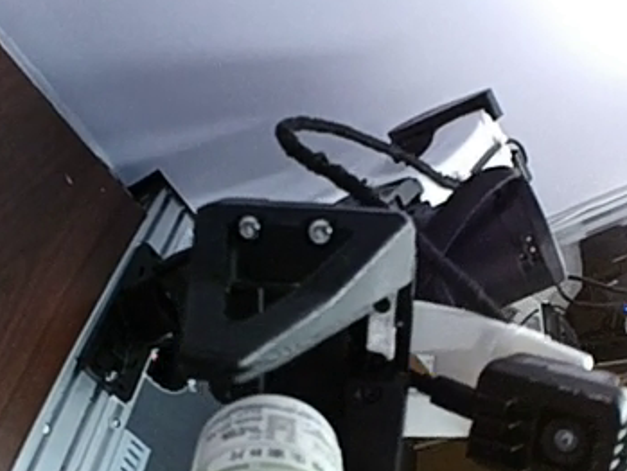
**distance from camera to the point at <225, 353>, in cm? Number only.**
11.8

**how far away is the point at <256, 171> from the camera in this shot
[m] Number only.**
0.758

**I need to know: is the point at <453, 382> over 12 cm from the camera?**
yep

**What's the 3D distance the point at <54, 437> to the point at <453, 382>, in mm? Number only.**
417

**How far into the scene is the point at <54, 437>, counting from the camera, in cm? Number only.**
48.1

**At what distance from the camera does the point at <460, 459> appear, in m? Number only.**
2.931

